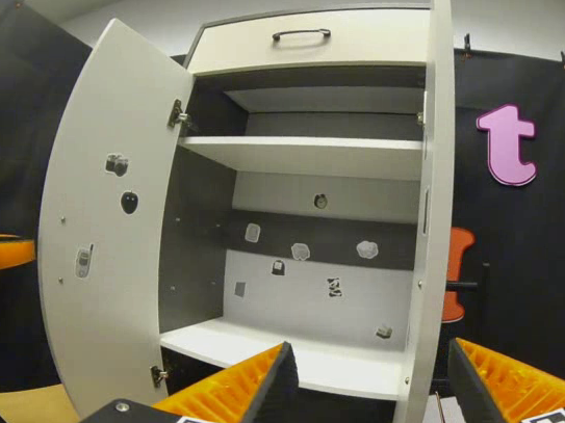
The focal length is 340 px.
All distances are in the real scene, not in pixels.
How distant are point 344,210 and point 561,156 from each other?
2.289 feet

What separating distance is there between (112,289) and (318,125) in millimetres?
619

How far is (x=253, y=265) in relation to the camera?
2.695ft

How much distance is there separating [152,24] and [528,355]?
120.25 inches

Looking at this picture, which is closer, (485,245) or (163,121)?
(163,121)

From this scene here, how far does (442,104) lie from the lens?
0.564 ft

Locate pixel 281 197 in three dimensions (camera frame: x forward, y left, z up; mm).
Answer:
(825, 3, 37)

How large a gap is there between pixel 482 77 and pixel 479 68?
0.051m

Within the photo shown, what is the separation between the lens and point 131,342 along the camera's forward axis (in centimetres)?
53.3

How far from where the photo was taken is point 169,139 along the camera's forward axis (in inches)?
24.51

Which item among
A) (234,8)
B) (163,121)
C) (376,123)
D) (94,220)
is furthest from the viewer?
(234,8)

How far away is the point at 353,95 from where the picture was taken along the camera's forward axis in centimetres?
65.2

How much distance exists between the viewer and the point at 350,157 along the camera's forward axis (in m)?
0.545

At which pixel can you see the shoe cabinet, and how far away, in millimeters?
[308, 34], 568 millimeters

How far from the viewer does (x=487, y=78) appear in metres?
0.875

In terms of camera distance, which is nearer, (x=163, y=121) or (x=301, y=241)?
(x=163, y=121)

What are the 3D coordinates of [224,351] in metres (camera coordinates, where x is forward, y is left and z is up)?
(0.577, 0.124, -0.296)

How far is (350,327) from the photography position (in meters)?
0.710
